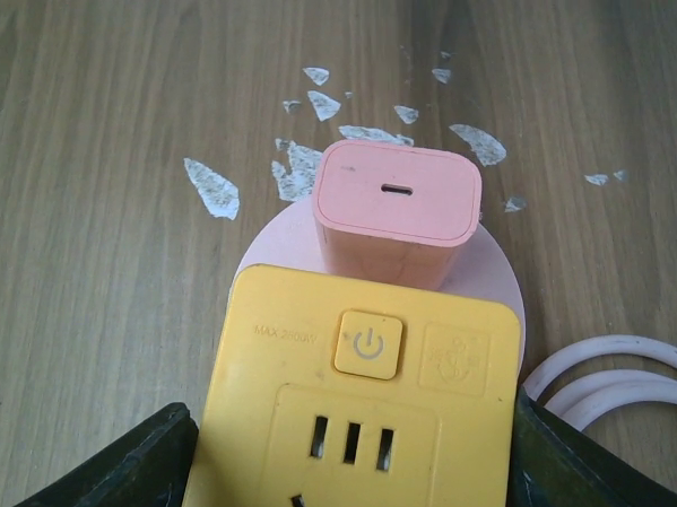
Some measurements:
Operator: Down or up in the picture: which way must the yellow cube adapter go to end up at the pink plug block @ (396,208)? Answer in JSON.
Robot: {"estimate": "up"}
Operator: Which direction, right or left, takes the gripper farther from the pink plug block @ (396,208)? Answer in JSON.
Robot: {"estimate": "left"}
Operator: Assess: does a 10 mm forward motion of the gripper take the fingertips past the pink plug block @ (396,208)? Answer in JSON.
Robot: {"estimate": false}
